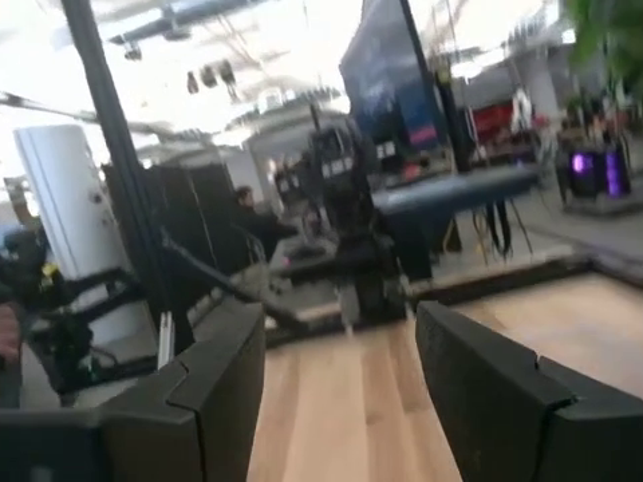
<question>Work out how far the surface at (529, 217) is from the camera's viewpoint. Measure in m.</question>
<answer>around 5.16 m</answer>
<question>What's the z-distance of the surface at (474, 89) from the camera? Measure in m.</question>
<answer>around 5.06 m</answer>
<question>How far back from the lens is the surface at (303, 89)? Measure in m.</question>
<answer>around 4.73 m</answer>
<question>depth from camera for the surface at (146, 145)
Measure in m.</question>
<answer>around 4.59 m</answer>
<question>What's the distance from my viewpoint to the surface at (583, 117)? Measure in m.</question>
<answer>around 5.04 m</answer>
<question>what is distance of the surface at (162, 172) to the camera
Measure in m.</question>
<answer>around 4.48 m</answer>
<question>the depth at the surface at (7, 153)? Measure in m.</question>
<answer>around 4.12 m</answer>
